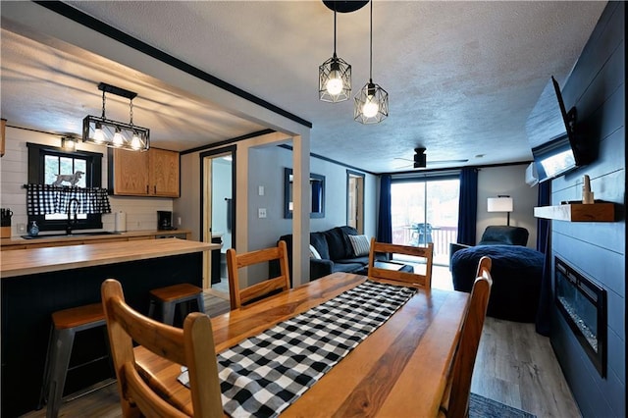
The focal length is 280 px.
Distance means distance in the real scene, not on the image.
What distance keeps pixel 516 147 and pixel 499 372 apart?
11.6ft

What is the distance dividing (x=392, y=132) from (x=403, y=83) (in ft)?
4.63

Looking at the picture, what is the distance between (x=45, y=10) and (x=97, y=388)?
232cm

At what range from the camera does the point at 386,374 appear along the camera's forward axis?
0.86 metres

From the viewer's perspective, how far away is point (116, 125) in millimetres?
2414

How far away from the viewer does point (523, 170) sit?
560cm

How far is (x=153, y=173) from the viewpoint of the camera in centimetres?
429

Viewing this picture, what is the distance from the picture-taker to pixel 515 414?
175cm

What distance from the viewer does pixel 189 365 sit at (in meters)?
0.48

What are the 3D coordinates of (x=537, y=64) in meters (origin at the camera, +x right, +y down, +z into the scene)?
(1.55, -1.01, 1.92)

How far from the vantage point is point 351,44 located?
1.68 metres

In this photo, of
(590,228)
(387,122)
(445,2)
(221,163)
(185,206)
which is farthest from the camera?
(221,163)

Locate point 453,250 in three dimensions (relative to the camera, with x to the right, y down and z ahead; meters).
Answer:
(2.42, 0.72, 4.78)

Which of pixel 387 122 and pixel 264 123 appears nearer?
pixel 264 123

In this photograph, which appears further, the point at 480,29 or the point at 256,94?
the point at 256,94

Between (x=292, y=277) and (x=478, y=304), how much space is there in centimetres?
255

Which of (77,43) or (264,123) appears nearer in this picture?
(77,43)

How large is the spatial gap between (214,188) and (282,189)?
253cm

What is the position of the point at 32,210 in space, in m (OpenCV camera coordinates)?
(-3.44, 0.02, 3.37)

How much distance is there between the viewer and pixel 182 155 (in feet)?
15.1

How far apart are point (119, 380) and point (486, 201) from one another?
676cm

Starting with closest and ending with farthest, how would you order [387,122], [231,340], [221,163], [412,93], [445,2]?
[231,340]
[445,2]
[412,93]
[387,122]
[221,163]

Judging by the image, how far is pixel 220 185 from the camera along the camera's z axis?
6.07 m
